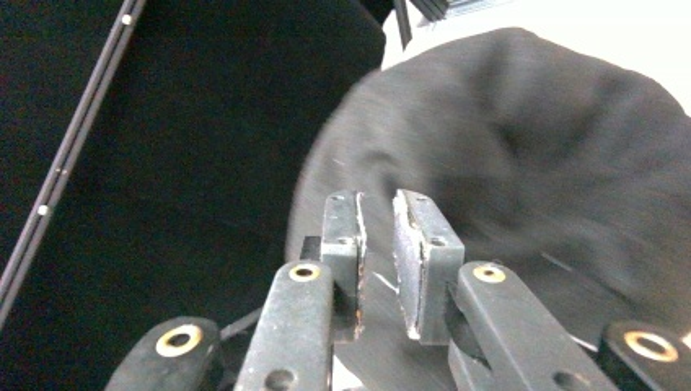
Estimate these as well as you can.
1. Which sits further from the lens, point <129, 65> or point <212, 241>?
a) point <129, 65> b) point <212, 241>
b)
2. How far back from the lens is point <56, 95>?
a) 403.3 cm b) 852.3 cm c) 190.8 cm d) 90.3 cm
d)
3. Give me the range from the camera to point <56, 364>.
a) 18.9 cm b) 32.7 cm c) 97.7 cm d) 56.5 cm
c)
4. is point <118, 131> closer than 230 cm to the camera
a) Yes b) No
a)
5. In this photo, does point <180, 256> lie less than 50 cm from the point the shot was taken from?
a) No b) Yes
a)
